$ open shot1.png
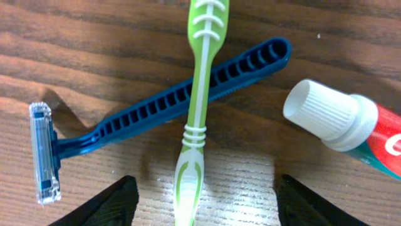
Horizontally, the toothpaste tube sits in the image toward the right.
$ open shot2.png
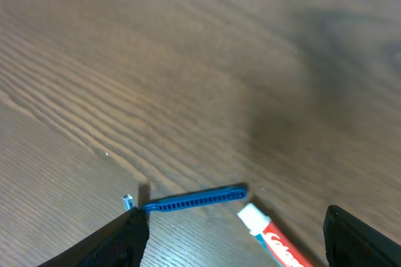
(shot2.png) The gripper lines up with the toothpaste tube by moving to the right.
